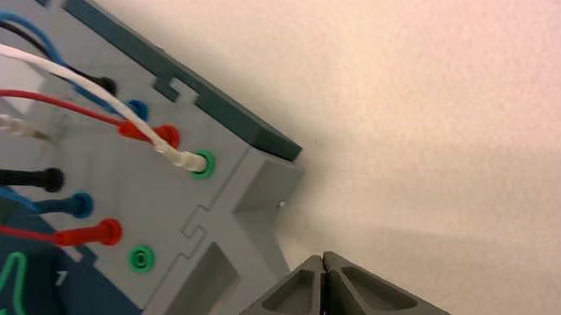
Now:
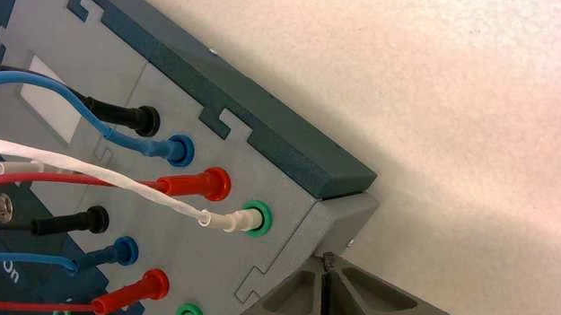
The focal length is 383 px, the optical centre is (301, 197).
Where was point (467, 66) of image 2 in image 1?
out of view
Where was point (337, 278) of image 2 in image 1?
on the gripper
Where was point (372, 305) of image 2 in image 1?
on the gripper
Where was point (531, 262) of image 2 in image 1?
[202, 67]
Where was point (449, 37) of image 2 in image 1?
out of view
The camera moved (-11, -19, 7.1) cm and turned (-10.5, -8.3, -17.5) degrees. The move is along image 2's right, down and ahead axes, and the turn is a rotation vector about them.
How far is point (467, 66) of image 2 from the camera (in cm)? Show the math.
Match in image 1: out of view, so can't triangulate
Estimated depth ≈ 19.7 cm
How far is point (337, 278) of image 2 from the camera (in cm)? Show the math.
Match in image 1: it moves with the camera, so can't triangulate
Estimated depth ≈ 11.3 cm
